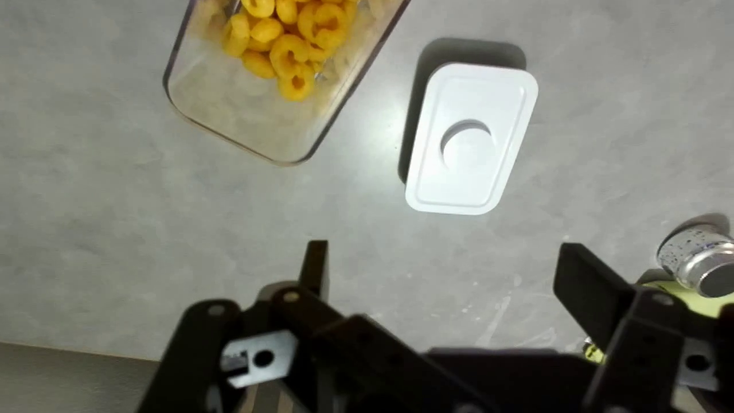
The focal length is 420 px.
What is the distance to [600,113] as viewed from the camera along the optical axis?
1.449 feet

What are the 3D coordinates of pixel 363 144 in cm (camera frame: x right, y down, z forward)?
(-0.6, -6.9, 45.1)

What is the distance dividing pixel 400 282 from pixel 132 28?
0.413m

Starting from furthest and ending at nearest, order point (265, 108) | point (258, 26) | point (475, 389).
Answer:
point (265, 108), point (258, 26), point (475, 389)

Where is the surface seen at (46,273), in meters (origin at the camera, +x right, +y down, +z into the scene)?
(-0.410, 0.083, 0.537)

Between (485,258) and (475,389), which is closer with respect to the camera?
(475,389)

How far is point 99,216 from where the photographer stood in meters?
0.492

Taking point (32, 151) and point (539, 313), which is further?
point (539, 313)

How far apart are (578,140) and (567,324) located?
0.312 m

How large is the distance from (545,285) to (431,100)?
337 millimetres

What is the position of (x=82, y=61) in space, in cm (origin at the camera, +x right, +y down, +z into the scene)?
(-26.7, -13.8, 39.3)

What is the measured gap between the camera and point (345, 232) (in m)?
0.518

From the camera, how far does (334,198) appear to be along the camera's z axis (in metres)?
0.489

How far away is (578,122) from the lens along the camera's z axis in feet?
1.465

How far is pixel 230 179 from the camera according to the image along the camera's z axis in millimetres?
469

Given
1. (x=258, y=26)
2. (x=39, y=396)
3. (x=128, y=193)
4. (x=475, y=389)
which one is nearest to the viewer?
(x=475, y=389)

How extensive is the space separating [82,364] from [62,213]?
0.295 meters

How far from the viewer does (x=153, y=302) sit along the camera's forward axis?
57.3 cm

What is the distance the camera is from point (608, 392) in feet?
0.241

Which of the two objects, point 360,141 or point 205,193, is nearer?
point 360,141

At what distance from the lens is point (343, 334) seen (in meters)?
0.092

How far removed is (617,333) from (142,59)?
17.14 inches

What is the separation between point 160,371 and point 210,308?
2.1 centimetres
